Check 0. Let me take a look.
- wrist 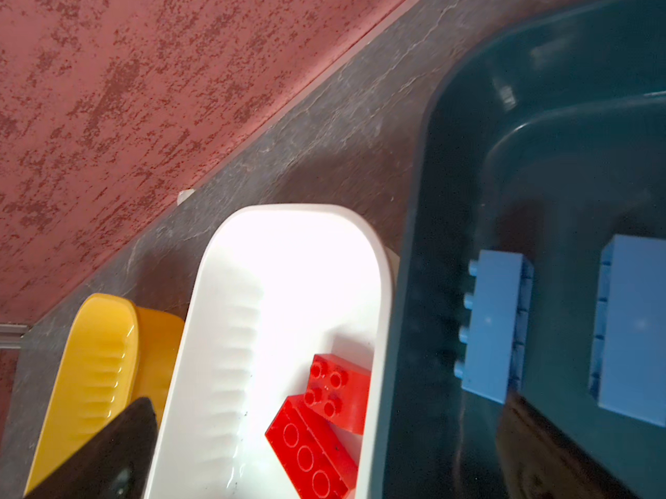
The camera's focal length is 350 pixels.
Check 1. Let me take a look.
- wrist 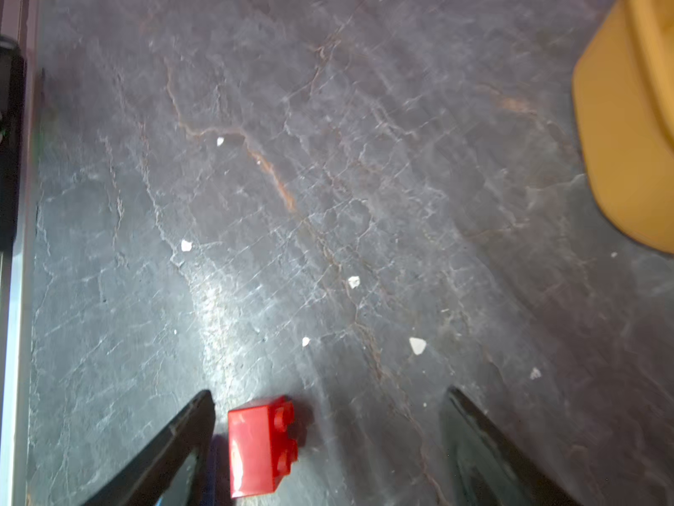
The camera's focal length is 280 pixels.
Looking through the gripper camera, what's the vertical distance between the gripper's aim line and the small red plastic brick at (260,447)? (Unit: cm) Around 4.2 centimeters down, I think.
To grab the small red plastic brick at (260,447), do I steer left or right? Hmm, left.
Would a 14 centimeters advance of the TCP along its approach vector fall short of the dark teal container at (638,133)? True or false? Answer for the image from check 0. False.
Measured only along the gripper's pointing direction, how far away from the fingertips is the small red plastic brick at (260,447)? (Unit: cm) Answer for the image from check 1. Close to 1.3 centimeters.
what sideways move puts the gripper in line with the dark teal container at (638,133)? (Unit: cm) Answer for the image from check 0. It's 15.5 centimeters to the right.
